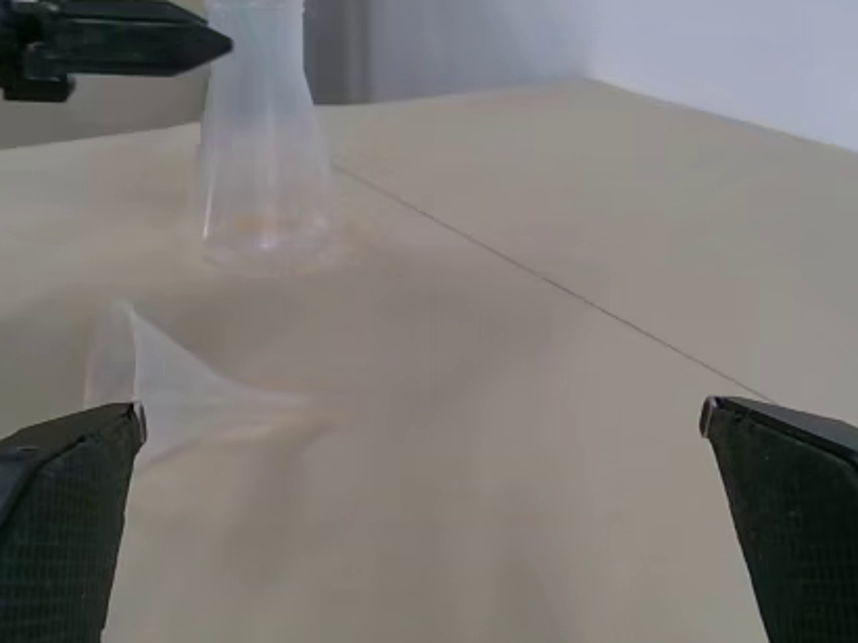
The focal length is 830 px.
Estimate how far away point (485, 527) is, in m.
0.257
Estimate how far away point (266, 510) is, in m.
0.264
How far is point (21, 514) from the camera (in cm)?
6.8
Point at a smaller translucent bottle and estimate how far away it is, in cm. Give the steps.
Location: (264, 170)
Opposite edges: (202, 133), (318, 120)
Size in pixels = sqrt((318 - 202)**2 + (133 - 120)**2) = 117 px
True size ~ 5.8 cm
Distance from the camera = focal length * true size / size in pixels = 830 * 5.8 / 117 = 41.1 cm
